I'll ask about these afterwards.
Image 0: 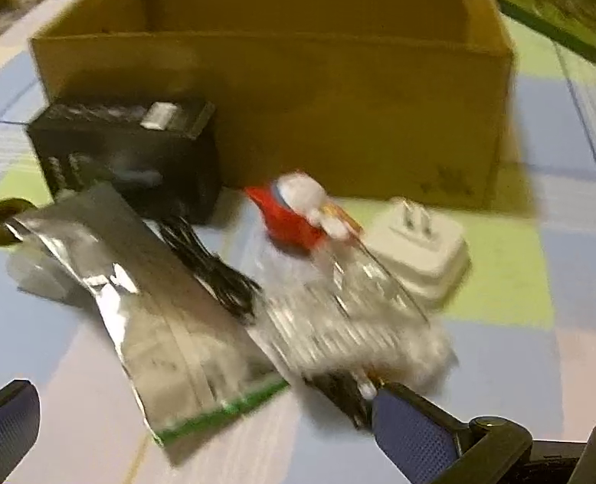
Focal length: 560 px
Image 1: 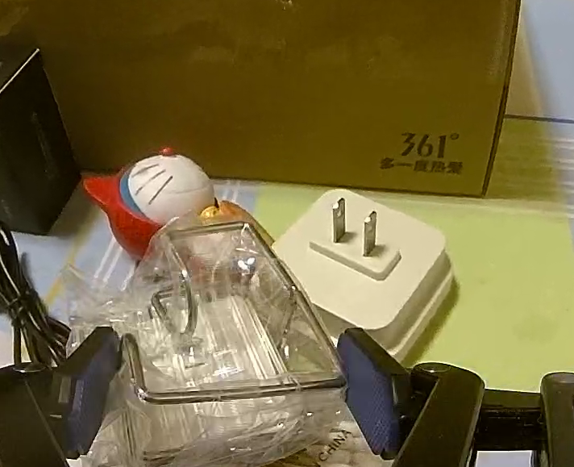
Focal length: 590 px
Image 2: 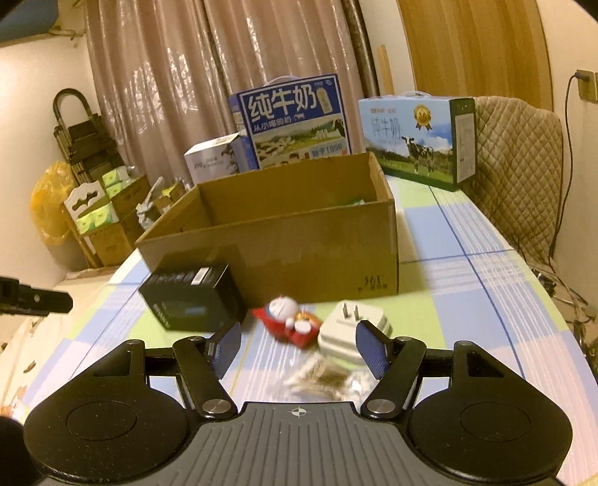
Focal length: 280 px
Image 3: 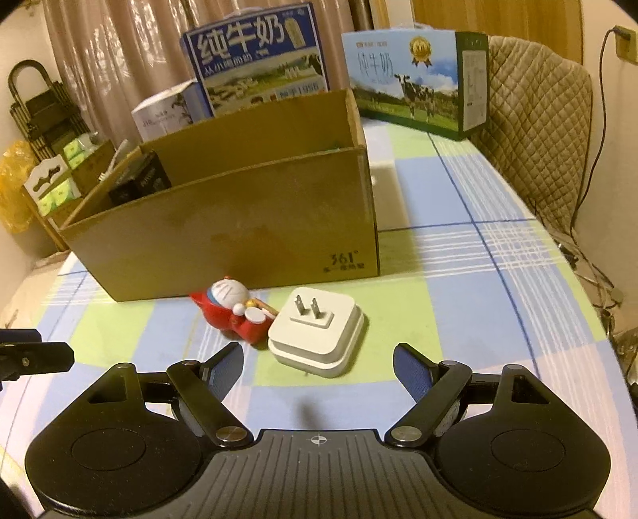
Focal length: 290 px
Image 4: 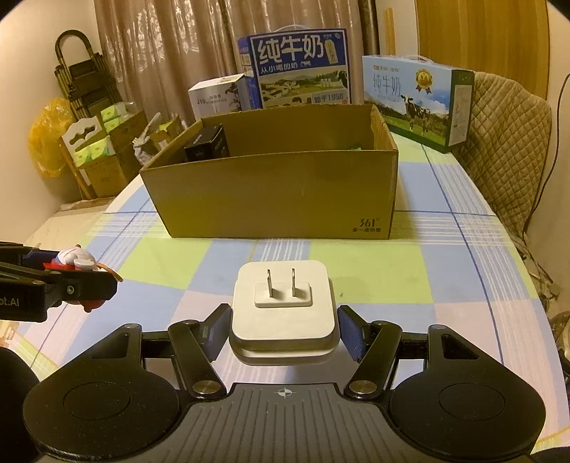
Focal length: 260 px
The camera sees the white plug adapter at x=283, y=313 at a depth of 12.5 cm.
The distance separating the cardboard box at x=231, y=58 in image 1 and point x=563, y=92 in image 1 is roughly 20.9 cm.
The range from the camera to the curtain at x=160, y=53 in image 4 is 128.6 cm.
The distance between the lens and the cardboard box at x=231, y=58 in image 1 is 23.4 cm.
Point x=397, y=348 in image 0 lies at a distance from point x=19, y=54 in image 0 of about 60.1 cm.
